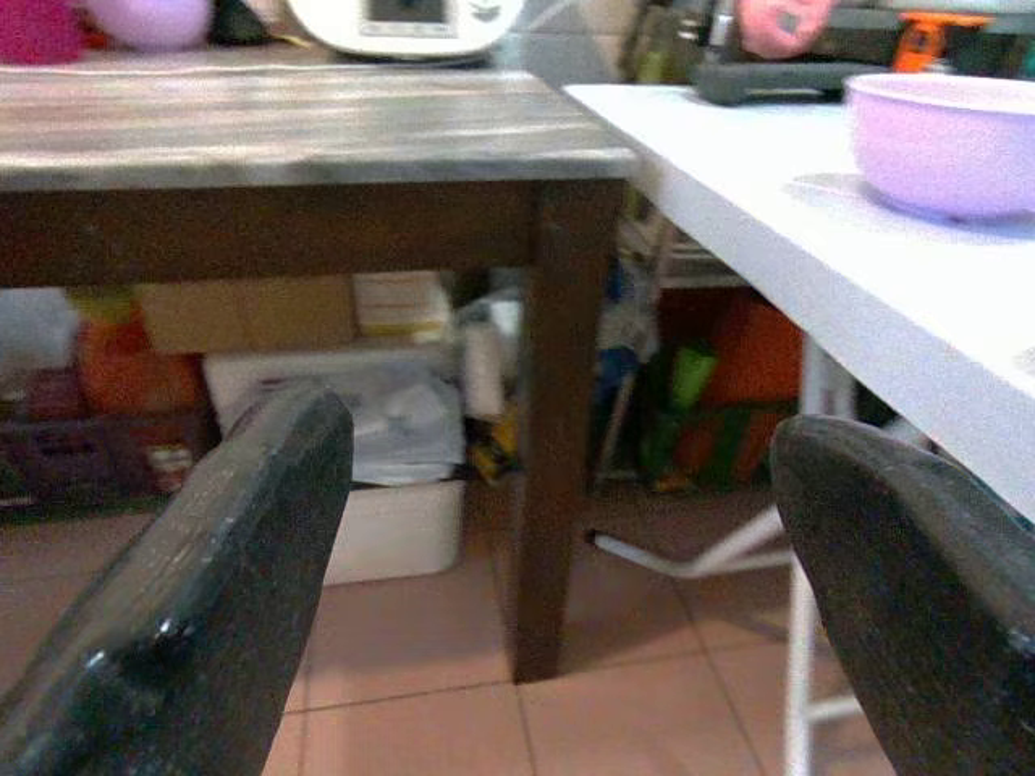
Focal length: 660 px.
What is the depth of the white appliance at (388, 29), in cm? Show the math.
Physical size ≈ 21.8 cm
Endpoints: (308, 29), (506, 29)
Apparent size = 506 - 308 = 198 px
Distance from the camera = focal length · physical size / apparent size = 660 · 21.8 / 198 = 72.7 cm
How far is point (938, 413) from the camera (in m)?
0.253
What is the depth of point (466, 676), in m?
0.880
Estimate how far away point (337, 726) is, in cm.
82.6
